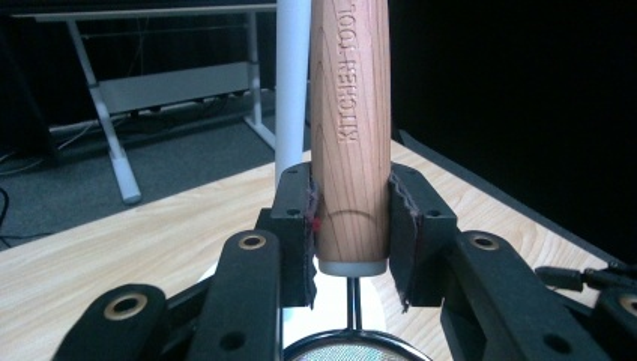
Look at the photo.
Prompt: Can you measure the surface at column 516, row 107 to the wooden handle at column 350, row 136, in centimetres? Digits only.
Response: 111.4

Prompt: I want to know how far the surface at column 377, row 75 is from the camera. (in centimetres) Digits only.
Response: 9.7

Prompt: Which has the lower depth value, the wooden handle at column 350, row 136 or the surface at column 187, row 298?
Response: surface at column 187, row 298

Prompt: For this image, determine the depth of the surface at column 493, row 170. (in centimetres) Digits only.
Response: 114.5

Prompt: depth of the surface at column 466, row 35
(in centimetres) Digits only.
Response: 106.9

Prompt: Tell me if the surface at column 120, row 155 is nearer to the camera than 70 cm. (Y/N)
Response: N.

